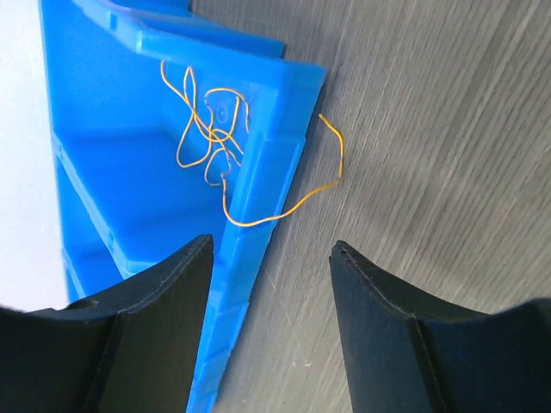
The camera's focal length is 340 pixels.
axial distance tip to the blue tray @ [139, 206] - 8.6 centimetres
